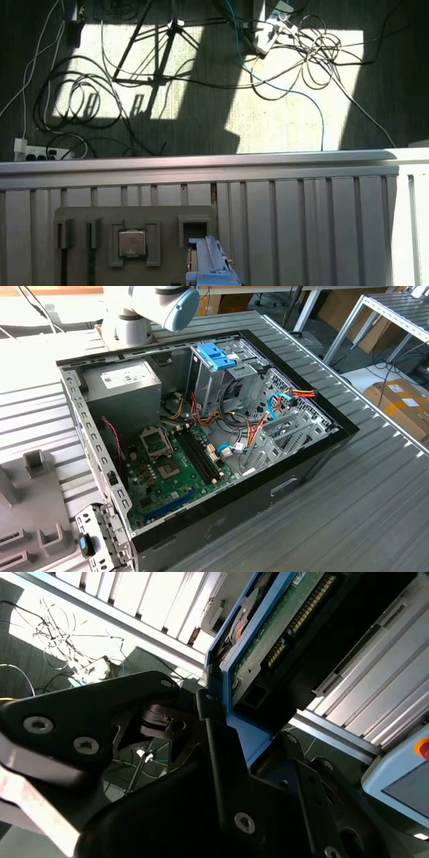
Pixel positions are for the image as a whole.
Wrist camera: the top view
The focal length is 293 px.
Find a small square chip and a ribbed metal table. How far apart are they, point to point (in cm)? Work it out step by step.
Small square chip: pixel (132, 242), depth ≈ 36.6 cm
Ribbed metal table: pixel (312, 221), depth ≈ 40.0 cm
Difference across the image ≈ 24.0 cm
Depth difference = 40.0 − 36.6 = 3.4 cm
Distance = √(difference across the image² + depth difference²) = √(24.0² + 3.4²) = 24.2 cm
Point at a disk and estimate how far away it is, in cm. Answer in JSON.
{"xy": [214, 274], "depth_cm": 13.1}
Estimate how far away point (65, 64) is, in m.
1.24
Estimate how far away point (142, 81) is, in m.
1.25
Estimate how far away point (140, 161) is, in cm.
39.2
